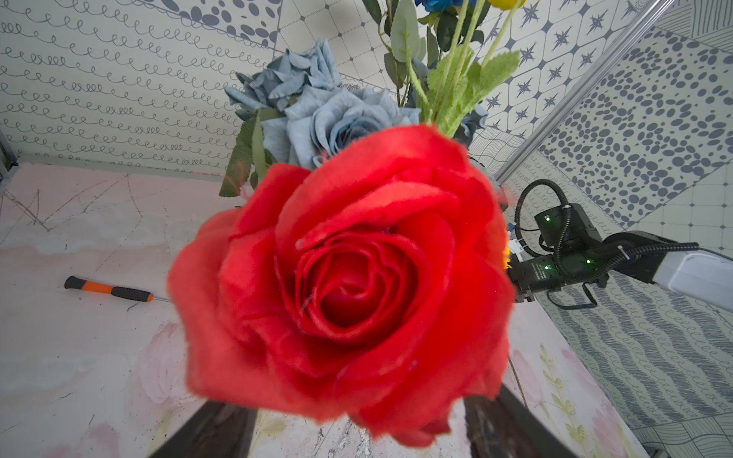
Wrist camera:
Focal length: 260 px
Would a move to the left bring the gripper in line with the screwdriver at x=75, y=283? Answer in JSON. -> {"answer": true}
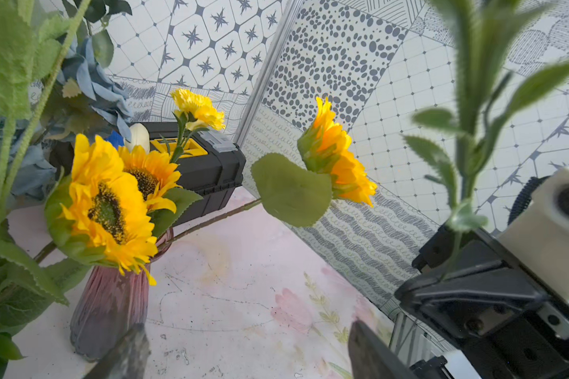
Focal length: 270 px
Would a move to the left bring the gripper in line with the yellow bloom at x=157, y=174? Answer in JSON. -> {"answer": true}
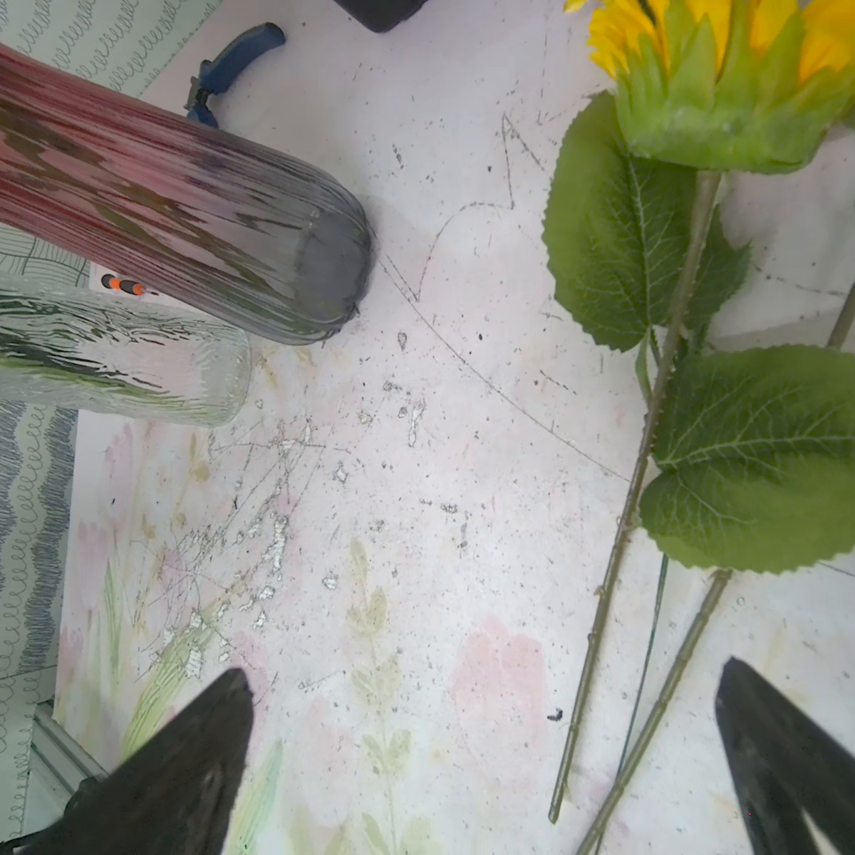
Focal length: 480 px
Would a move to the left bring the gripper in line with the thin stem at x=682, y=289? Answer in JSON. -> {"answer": false}
